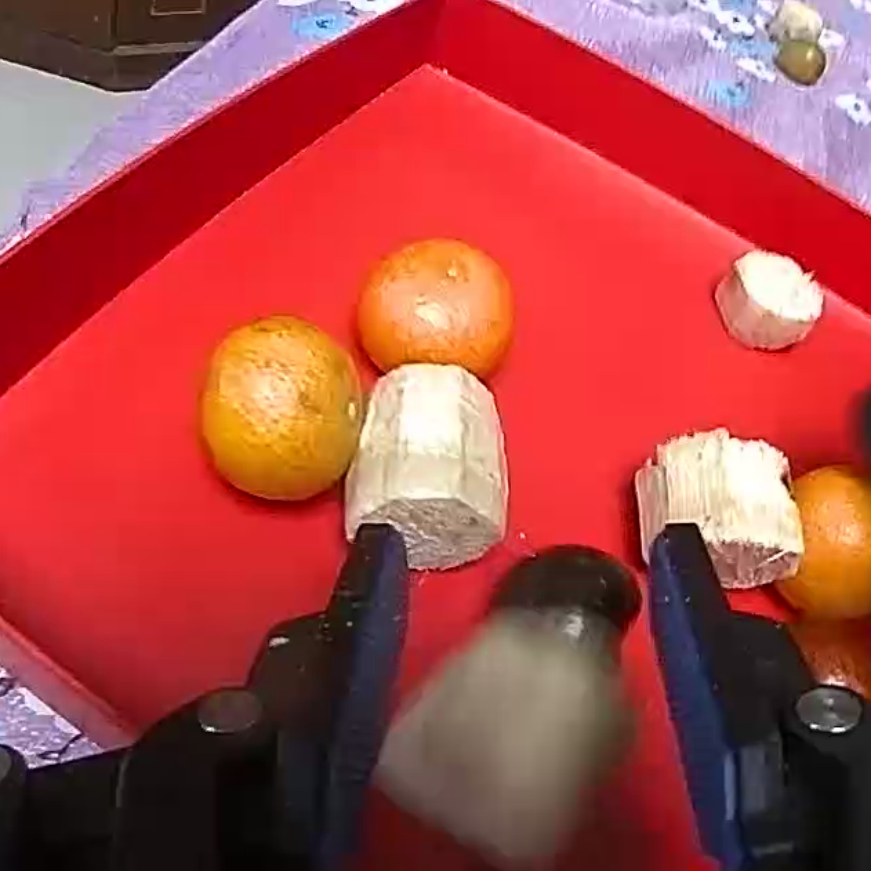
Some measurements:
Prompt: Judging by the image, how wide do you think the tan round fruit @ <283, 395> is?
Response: About 29 millimetres.

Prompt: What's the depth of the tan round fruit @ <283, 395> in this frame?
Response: 138 millimetres from the camera.

